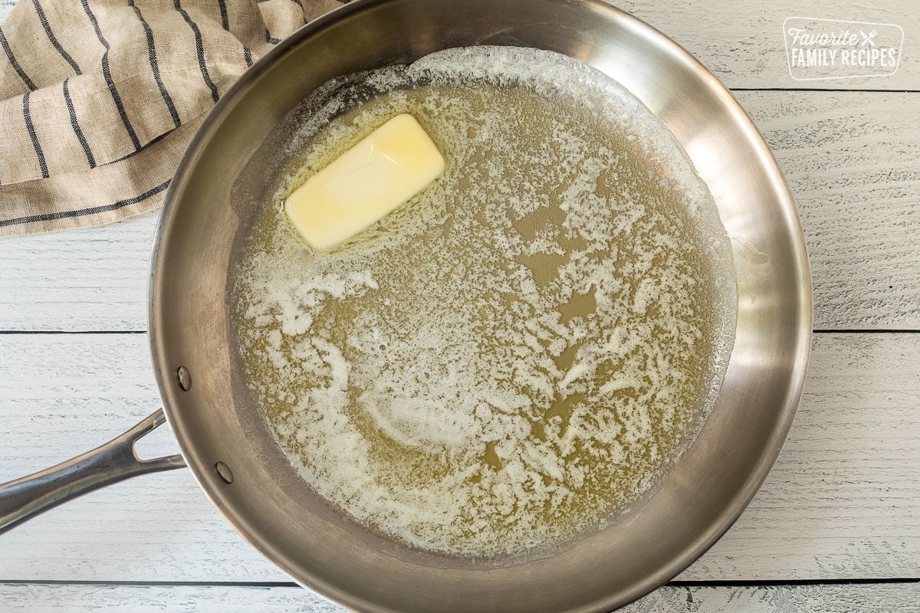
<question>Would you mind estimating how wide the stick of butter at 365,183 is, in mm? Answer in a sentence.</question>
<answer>The physical width of the stick of butter at 365,183 comes out to 35 millimeters.</answer>
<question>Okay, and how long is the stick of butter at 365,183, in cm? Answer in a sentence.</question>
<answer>The longest visible dimension of the stick of butter at 365,183 is 7.7 centimeters.</answer>
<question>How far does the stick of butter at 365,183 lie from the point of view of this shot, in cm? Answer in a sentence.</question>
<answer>The stick of butter at 365,183 lies at roughly 33.4 centimeters from the camera.</answer>
